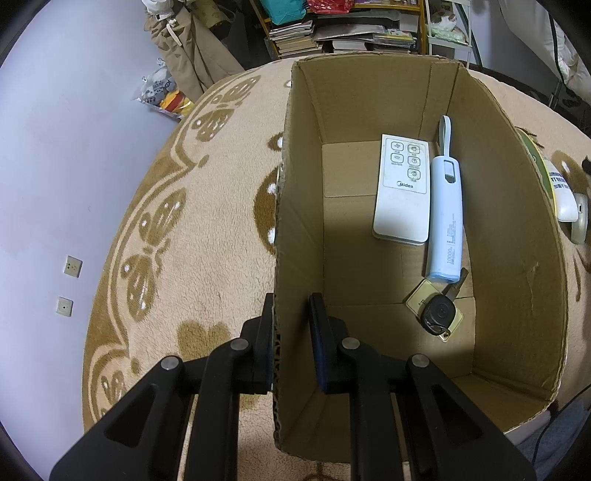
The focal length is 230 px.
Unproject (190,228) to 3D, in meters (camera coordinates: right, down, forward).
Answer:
(-0.124, -0.016, 0.257)

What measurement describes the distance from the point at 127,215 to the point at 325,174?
359 mm

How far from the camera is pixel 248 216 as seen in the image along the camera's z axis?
0.233m

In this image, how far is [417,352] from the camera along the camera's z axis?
0.144 metres

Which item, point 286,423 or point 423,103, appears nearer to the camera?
point 286,423

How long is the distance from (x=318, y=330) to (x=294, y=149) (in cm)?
9.0

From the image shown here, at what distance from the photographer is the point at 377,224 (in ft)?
0.582

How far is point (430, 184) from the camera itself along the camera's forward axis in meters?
0.171

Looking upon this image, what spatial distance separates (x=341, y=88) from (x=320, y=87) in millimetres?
18

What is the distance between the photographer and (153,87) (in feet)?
2.411

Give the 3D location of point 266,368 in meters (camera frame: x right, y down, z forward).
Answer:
(-0.009, 0.044, 0.070)

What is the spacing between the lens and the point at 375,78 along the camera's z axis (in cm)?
14.3

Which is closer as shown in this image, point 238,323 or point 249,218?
point 238,323

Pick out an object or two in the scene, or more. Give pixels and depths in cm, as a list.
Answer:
- white Midea remote (401,189): 17.7 cm
- open cardboard box (296,229): 11.3 cm
- light blue power bank (446,222): 14.9 cm
- tag (419,298): 15.8 cm

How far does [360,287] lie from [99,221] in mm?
1140

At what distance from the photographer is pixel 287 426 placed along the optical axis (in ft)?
0.247

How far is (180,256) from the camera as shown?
24.7cm

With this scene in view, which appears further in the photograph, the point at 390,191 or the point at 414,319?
the point at 390,191
